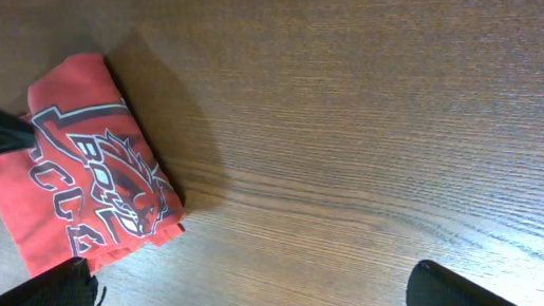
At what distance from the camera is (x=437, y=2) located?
0.661ft

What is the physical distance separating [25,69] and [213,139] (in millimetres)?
230

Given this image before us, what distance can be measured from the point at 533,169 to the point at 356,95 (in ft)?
0.36

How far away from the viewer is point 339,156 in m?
0.25

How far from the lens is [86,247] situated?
0.29 m

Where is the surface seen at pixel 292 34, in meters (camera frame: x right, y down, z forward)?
(0.013, -0.081, 0.235)

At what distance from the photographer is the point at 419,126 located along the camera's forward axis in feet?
0.73

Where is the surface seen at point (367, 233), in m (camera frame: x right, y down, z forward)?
(0.069, 0.059, 0.255)

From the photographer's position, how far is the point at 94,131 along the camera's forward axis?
0.859 feet

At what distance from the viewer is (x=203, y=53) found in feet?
0.86

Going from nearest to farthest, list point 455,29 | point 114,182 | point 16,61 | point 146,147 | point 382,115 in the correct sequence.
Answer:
point 455,29 < point 382,115 < point 114,182 < point 146,147 < point 16,61

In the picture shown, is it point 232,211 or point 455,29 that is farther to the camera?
point 232,211

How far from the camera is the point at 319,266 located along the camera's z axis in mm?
276

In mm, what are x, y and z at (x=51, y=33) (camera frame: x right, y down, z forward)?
(-212, -115, 313)

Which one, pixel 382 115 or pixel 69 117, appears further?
pixel 69 117

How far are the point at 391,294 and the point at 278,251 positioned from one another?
0.298 feet

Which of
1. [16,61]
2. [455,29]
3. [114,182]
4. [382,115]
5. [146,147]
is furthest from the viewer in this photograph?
[16,61]

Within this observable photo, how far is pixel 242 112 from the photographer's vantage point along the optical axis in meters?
0.26

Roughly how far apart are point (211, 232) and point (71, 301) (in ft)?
0.75

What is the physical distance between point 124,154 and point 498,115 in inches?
10.12

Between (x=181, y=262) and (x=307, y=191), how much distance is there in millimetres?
155

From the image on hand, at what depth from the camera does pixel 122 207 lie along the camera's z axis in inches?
10.48

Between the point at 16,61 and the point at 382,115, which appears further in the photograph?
the point at 16,61
